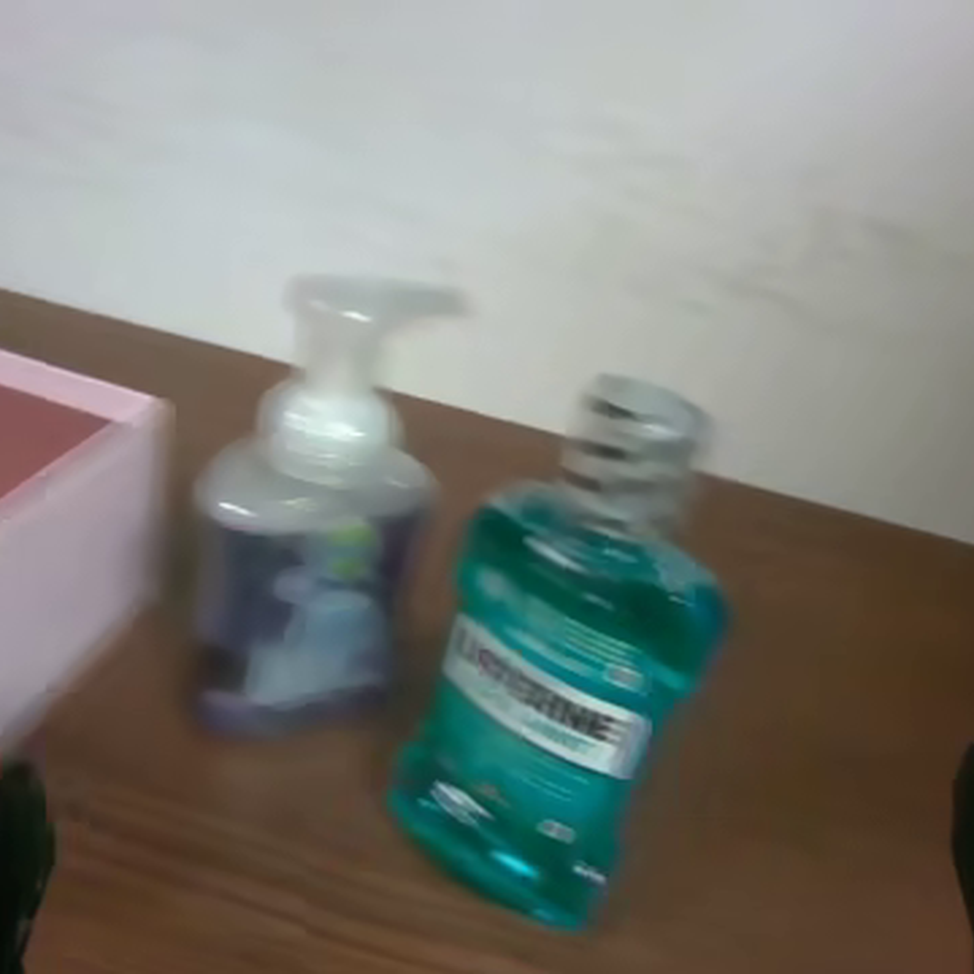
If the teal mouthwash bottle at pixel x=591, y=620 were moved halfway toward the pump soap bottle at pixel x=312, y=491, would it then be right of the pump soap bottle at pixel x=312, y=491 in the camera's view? yes
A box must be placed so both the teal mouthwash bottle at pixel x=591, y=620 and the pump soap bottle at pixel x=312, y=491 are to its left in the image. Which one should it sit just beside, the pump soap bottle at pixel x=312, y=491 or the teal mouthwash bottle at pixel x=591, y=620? the teal mouthwash bottle
